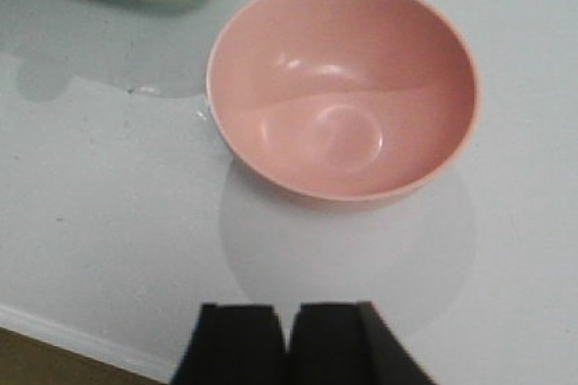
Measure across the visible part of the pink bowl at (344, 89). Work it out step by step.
True span ≈ 13.6 cm
Opposite edges: (207, 88), (477, 88)
Span in the image = 477 − 207 = 270 px
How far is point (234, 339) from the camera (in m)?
0.099
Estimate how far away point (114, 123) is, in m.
0.388
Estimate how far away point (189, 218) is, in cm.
36.3
